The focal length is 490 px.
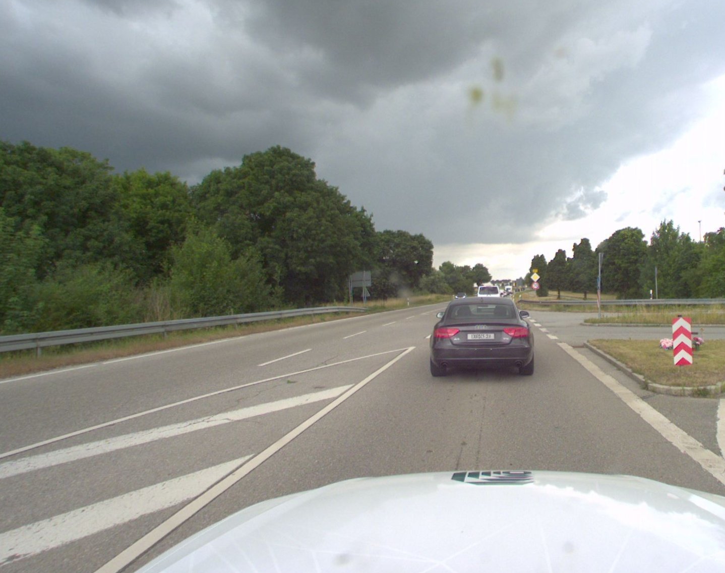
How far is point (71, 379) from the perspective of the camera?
1056 cm

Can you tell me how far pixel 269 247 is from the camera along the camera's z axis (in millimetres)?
33581

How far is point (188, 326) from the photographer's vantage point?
692 inches

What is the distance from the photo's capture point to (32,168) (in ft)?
102

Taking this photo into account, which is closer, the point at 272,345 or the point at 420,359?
the point at 420,359

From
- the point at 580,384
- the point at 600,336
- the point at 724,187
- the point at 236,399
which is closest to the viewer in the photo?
the point at 580,384

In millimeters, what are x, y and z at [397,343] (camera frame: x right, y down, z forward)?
(1121, 1670, 14558)

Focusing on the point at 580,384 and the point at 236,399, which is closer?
the point at 580,384

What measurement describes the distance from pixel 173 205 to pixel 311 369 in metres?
34.2

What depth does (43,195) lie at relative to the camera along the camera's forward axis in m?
29.8

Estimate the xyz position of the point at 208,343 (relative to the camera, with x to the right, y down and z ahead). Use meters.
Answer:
(-4.49, 1.74, 16.89)

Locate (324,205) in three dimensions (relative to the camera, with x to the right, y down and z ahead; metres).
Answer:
(-2.22, -5.53, 35.59)

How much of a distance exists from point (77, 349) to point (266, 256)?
21.8 m

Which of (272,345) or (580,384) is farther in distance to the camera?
(272,345)

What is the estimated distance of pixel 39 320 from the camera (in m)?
14.9

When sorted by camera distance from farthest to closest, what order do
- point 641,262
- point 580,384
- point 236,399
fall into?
1. point 641,262
2. point 236,399
3. point 580,384

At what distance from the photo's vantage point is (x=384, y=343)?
14.8 meters

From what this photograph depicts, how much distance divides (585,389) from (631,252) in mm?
54302

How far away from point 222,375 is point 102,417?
316 centimetres

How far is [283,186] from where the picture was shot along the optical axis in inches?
1408

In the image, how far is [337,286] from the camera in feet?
146

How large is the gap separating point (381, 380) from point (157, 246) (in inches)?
1423

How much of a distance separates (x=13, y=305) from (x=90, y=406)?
317 inches
